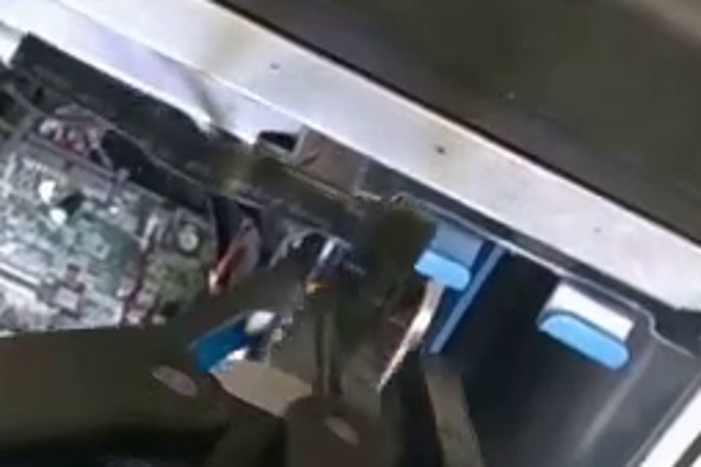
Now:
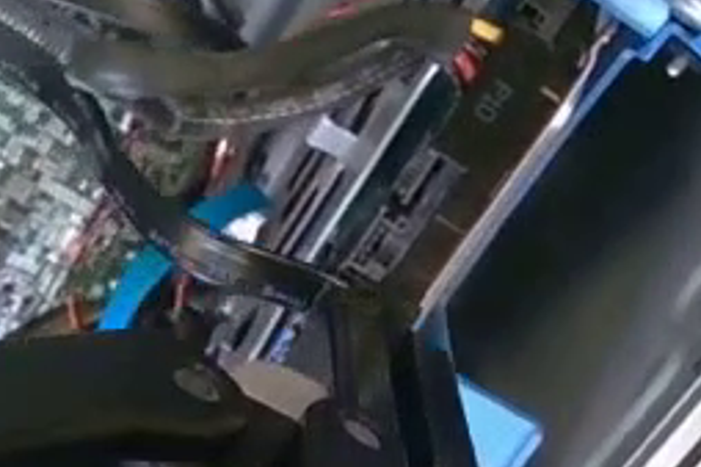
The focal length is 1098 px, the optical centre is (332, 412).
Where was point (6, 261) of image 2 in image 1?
hidden
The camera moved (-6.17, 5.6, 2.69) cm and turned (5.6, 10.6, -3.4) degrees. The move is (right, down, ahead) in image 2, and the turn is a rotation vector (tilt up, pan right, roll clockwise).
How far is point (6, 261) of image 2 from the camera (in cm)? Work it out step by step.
Same point in image 1: hidden, so can't triangulate
Depth ≈ 33.0 cm
